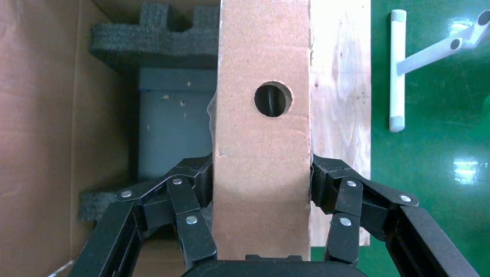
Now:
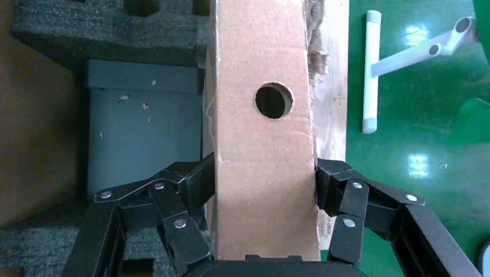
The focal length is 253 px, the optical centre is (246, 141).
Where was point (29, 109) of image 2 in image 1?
[99, 106]
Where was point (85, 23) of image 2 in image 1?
[140, 40]
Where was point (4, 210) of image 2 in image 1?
[83, 180]
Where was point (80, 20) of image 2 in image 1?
[136, 38]
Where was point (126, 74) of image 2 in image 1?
[168, 78]
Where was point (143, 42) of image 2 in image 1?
[180, 51]
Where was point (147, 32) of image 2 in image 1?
[184, 43]
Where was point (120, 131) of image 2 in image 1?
[163, 125]
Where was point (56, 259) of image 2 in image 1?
hidden
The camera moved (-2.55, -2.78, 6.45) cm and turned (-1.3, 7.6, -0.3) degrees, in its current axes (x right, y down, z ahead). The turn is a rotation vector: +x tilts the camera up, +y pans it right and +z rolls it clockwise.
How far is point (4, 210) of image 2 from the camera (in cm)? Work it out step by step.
Match in image 1: (83, 180)
Lens distortion: small
Corrected for the turn = (83, 180) rotated by (1.3, -7.6, 0.3) degrees = (31, 177)
Disparity in y = 177 - 210 = -33 px
Pixels from centre = 177 - 141 = 36 px
Depth = (focal length · move down - pixels from centre · move ahead) / disparity = (253 · (-2.78) - 36 · 6.45) / (-33) = (-703.34 - 232.2) / (-33) = -935.54 / (-33) = 28.3 cm
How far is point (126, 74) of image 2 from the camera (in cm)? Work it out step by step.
Match in image 1: (168, 78)
Lens distortion: small
Corrected for the turn = (168, 78) rotated by (1.3, -7.6, 0.3) degrees = (129, 68)
Disparity in y = 68 - 74 = -6 px, too small to triangulate
Depth ≈ 36.2 cm
